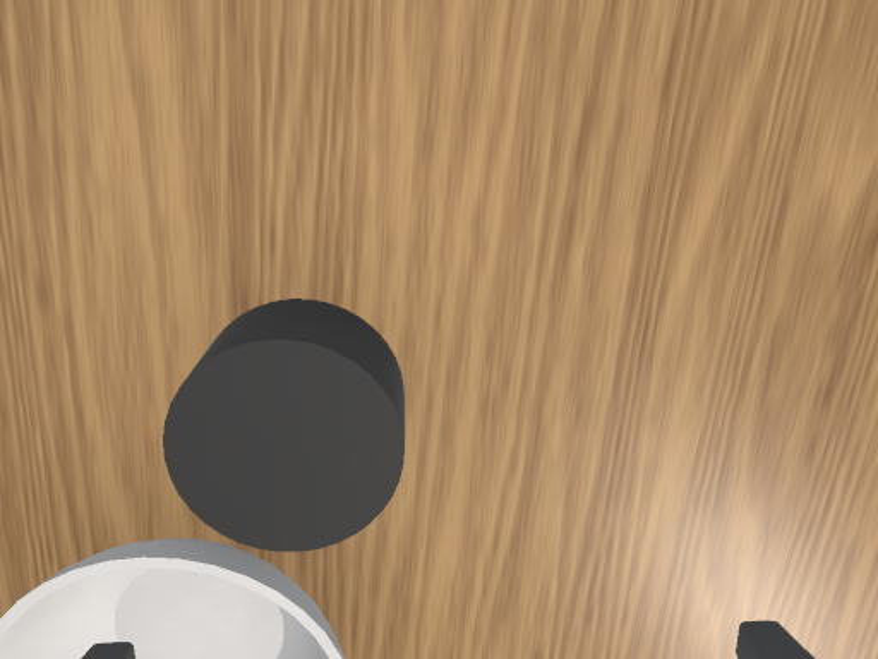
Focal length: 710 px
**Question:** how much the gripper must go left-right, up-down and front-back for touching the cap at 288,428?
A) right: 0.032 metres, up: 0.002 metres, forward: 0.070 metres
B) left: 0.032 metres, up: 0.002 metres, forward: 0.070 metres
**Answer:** B) left: 0.032 metres, up: 0.002 metres, forward: 0.070 metres

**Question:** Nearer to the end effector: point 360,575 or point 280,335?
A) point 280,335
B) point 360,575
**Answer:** A) point 280,335

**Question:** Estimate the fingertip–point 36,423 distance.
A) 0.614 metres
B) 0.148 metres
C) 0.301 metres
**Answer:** B) 0.148 metres

